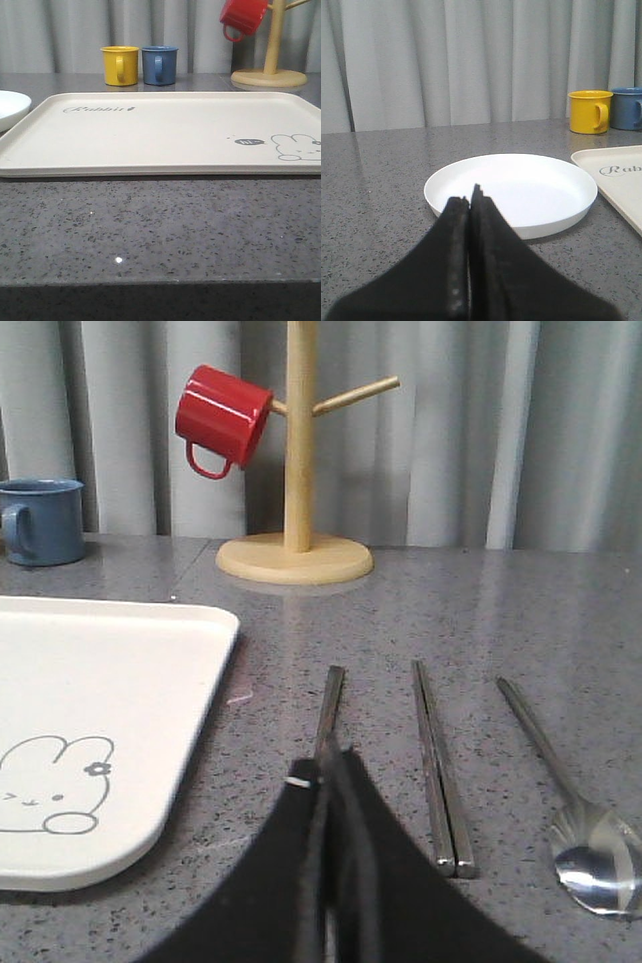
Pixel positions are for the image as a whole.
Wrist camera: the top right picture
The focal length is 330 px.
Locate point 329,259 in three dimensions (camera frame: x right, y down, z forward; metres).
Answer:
(-0.131, 0.084, 0.284)

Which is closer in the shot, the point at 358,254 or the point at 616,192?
the point at 358,254

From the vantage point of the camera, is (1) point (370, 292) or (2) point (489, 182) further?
(2) point (489, 182)

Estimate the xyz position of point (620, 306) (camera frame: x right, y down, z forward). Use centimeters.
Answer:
(9.0, 9.5, 22.3)

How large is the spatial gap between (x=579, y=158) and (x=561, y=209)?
14.5cm

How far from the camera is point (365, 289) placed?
63 mm

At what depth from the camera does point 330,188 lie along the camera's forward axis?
43.0 cm

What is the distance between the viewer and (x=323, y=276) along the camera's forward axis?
26.4 centimetres

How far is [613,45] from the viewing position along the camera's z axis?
690mm

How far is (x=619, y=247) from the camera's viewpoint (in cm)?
28.2

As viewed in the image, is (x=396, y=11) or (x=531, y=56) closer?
(x=396, y=11)

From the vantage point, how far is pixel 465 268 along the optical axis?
7.6cm

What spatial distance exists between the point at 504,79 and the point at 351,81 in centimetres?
32.0

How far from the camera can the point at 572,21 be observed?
0.66 metres

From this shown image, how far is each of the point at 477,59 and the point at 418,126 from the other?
19.0cm

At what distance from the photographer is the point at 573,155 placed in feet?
1.51

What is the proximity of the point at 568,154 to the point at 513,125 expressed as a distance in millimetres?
211
